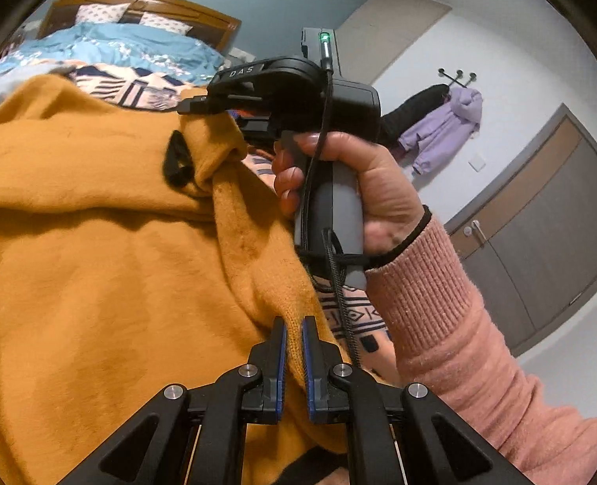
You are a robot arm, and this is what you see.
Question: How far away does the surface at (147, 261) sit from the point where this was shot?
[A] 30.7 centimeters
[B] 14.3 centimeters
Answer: B

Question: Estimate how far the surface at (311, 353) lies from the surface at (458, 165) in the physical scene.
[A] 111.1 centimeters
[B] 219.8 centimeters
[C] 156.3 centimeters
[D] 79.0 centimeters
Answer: C

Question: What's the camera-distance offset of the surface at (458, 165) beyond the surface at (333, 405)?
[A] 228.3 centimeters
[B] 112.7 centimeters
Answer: B

